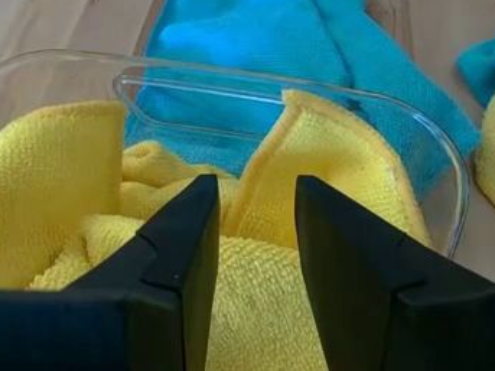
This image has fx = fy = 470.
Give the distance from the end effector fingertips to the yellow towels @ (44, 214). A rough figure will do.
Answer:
89 mm.
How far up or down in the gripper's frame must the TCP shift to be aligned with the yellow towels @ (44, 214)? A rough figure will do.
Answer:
31 mm down.
